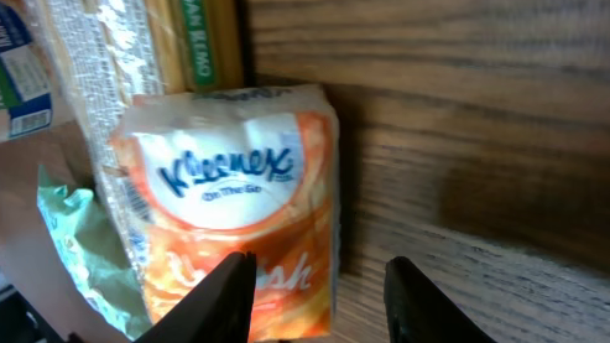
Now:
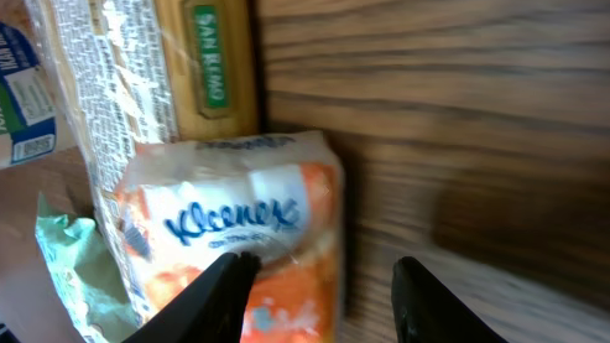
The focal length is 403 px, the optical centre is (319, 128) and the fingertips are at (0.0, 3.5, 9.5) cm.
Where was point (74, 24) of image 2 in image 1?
[65, 3]
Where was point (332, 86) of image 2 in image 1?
[314, 71]
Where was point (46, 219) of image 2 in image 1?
[46, 190]
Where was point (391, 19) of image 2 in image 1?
[365, 9]
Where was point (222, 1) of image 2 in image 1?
out of view
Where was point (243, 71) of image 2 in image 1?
[229, 51]
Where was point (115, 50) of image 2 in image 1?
[104, 28]
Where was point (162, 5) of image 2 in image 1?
out of view
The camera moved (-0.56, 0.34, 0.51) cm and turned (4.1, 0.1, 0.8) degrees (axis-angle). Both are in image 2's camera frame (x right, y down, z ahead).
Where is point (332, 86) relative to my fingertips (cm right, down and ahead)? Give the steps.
In image 1: (314, 71)
Lens distortion: small
Without the rotation = (314, 71) rotated by (-4.1, -0.1, -0.8) degrees = (313, 100)
Disparity in x = 313 - 332 = -19 px
Pixels from centre = 313 - 319 = -6 px
Depth = (focal length * move right - pixels from centre * move ahead) / disparity = (403 * (-0.56) - (-6) * 0.51) / (-19) = (-225.68 - (-3.06)) / (-19) = -222.62 / (-19) = 11.7 cm
Right of the camera = (x - centre x) * depth / focal length = (332 - 319) * 11.7 / 403 = 0.4 cm
Down from the camera = (y - centre y) * depth / focal length = (86 - 128) * 11.7 / 403 = -1.2 cm
From the fingertips = (right, down, depth) - fingertips = (0.4, -1.2, 11.7) - (0.0, 3.5, 9.5) = (0.4, -4.7, 2.2) cm
Between the fingers? no
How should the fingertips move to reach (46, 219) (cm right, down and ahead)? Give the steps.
In image 1: (46, 190)
Lens distortion: small
Without the rotation = (46, 190) rotated by (-4.1, -0.1, -0.8) degrees = (42, 224)
Disparity in y = 224 - 219 = 5 px, too small to triangulate
Depth ~ 23.9 cm
Right of the camera ~ -16.4 cm
Down from the camera ~ 5.5 cm
From the fingertips = (right, down, depth) - fingertips = (-16.4, 5.5, 23.9) - (0.0, 3.5, 9.5) = (-16.4, 2.0, 14.4) cm
Between the fingers? no
